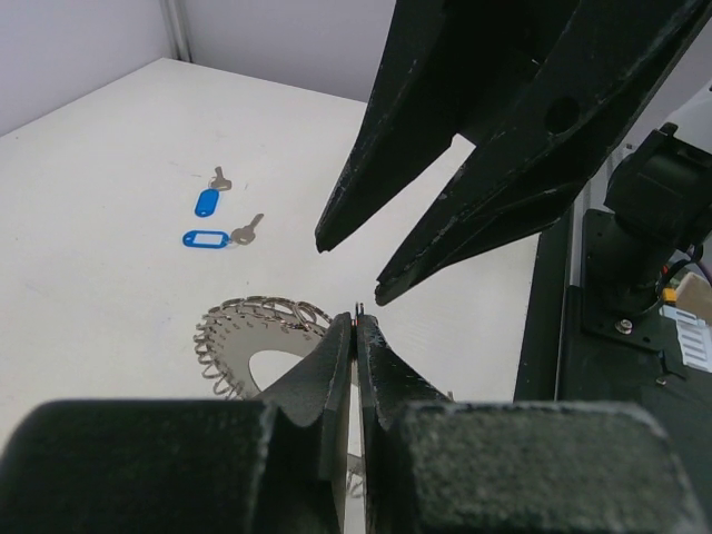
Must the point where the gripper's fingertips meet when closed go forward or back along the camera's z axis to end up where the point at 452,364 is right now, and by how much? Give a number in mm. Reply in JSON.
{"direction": "forward", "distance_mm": 222}

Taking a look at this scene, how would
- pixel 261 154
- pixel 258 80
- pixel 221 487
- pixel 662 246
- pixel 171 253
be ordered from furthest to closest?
pixel 258 80 > pixel 261 154 > pixel 171 253 > pixel 662 246 > pixel 221 487

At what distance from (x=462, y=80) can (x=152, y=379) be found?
1.035 ft

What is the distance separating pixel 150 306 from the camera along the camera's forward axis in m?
0.393

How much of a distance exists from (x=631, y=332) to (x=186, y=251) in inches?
17.10

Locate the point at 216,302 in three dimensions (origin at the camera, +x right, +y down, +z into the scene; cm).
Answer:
(-13.1, 2.6, 40.2)

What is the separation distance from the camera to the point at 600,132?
0.126 meters

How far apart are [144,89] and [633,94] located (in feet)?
2.479

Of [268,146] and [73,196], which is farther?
[268,146]

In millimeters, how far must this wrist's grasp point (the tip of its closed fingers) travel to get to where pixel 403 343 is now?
241

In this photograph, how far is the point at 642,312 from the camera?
1.328ft

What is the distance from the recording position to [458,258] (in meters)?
0.159

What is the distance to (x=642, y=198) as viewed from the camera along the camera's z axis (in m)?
0.361

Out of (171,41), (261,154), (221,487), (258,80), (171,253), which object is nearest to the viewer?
(221,487)

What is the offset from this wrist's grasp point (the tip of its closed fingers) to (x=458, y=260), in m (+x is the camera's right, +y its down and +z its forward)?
(0.038, -0.022, 0.010)

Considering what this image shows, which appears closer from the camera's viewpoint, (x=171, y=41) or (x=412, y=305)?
(x=412, y=305)

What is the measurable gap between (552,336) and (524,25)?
332 mm

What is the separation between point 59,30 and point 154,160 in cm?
25.9

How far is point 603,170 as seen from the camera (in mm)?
597

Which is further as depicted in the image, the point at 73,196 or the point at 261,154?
the point at 261,154

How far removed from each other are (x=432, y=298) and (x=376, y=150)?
294 mm

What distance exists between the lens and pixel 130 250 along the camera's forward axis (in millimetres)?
440

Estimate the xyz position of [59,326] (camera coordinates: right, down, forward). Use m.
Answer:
(-0.258, 0.045, 0.373)

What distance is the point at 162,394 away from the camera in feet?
1.101

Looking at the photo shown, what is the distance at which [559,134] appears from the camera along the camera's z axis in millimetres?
109

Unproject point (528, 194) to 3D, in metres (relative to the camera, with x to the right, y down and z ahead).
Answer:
(0.055, -0.026, 0.140)

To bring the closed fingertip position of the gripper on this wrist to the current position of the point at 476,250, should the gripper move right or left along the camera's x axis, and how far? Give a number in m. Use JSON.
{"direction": "right", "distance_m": 0.045}
